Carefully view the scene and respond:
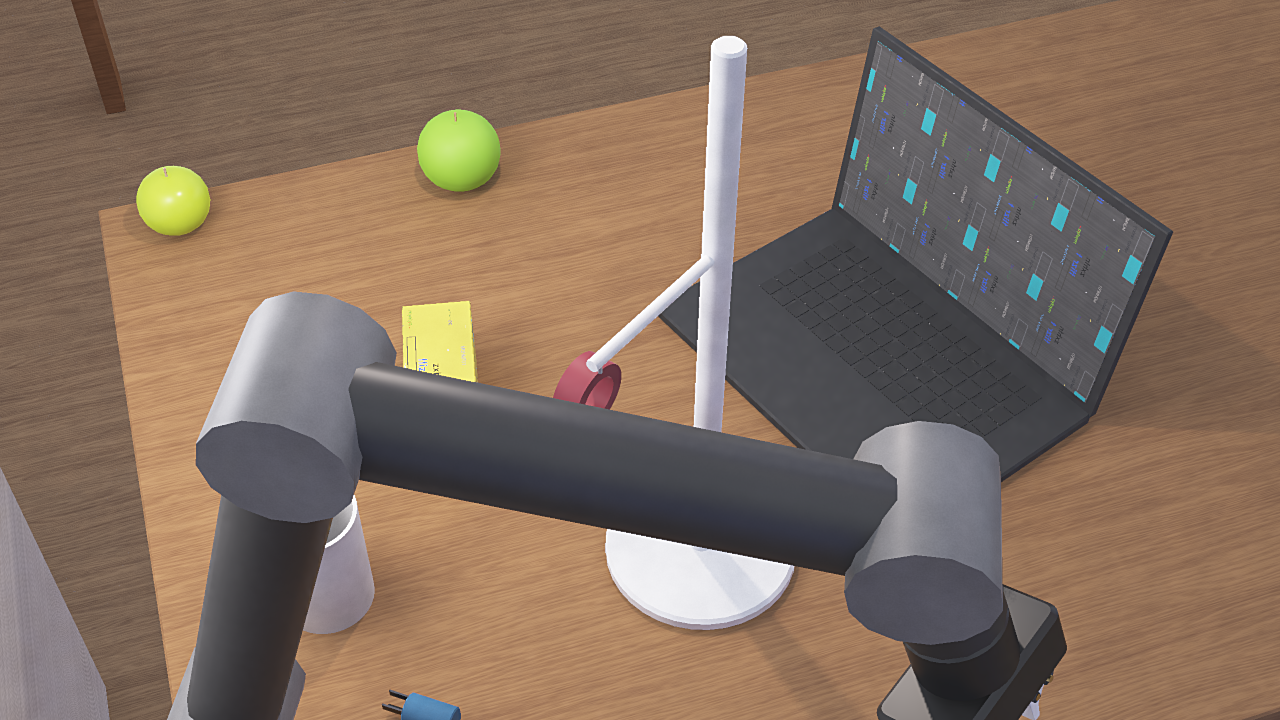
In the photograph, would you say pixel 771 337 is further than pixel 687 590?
Yes

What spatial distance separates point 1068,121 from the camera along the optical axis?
1.703 metres

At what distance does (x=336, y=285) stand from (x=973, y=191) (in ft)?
2.003

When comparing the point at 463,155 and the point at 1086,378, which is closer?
the point at 1086,378

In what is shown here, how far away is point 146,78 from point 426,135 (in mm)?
1739

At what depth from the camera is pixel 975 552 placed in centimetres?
78.8

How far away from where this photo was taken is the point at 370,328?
812 millimetres

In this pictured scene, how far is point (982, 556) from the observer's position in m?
0.788

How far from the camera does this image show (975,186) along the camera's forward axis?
4.651ft

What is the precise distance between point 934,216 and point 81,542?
1480 mm

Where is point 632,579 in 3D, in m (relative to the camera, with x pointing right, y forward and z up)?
(-0.006, 1.288, -0.179)

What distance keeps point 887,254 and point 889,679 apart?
470 mm

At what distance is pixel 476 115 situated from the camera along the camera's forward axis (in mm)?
1595

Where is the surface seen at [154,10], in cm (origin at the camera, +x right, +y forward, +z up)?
(-100.3, 326.1, 72.2)

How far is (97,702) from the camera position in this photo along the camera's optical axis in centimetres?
210.2

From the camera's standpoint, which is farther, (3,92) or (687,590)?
(3,92)

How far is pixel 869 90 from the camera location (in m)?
1.482
